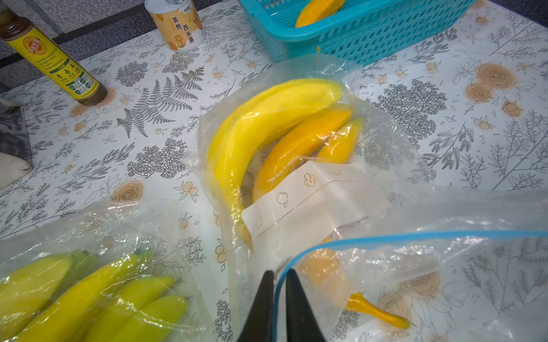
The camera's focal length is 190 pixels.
> What is the depth value of the banana at <153, 322>?
(A) 16 cm
(B) 132 cm
(C) 65 cm
(D) 32 cm
A
> What is the depth value of the bottle at <63, 77>?
(A) 55 cm
(B) 112 cm
(C) 27 cm
C
> What is the depth value of the teal basket at <374, 27>?
(A) 22 cm
(B) 12 cm
A
> What is the depth value of the can at <174, 14>?
(A) 86 cm
(B) 30 cm
(C) 51 cm
B
> Report the teal basket at <374, 27>'s offset above or below the gripper's aim line in the end effector's frame.
(A) 12 cm down
(B) 12 cm up
B
> Do I correct left or right to get aligned with the can at <174, 14>?
(A) right
(B) left
B
